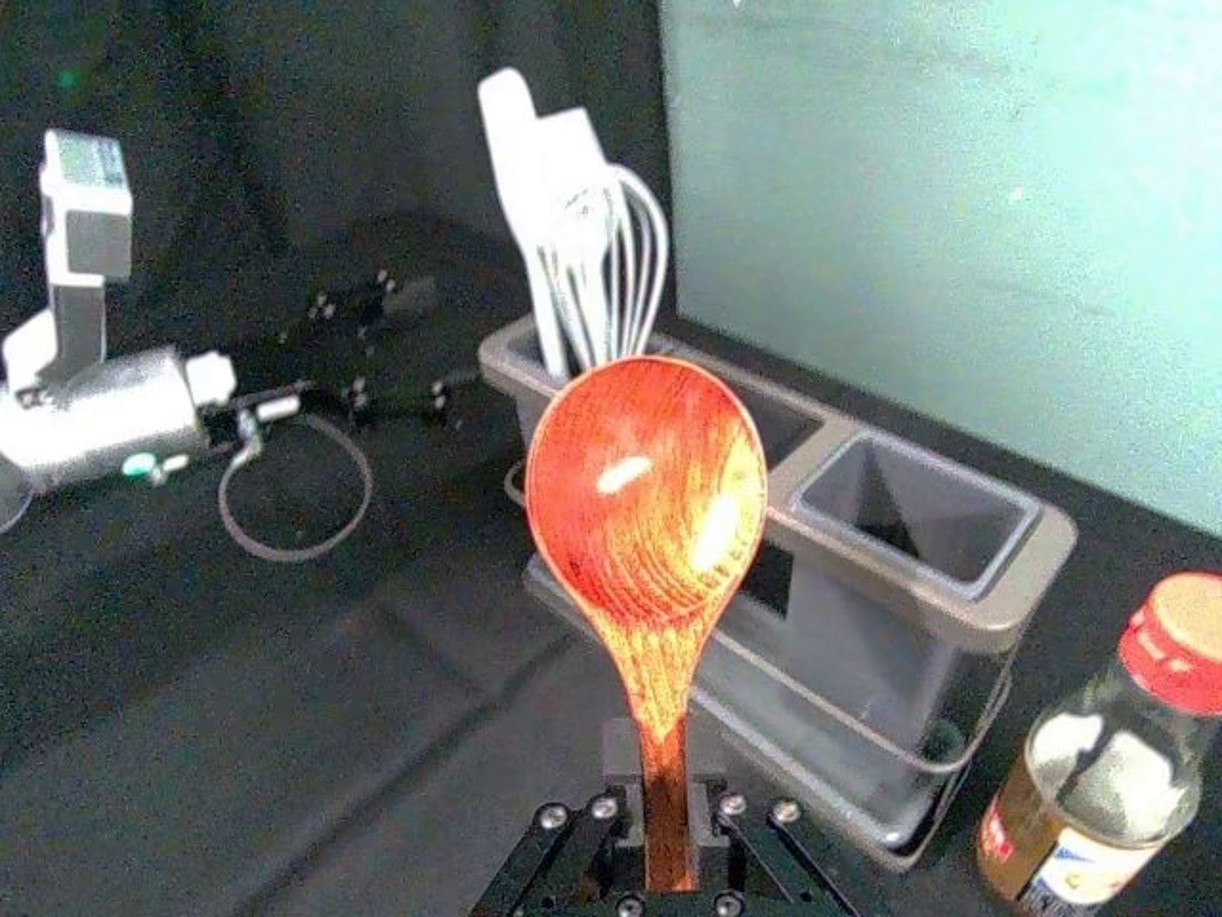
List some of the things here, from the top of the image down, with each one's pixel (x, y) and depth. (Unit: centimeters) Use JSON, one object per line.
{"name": "gray utensil holder", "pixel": [862, 660], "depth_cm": 26.5}
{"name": "glass bottle", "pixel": [1108, 774], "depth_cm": 22.5}

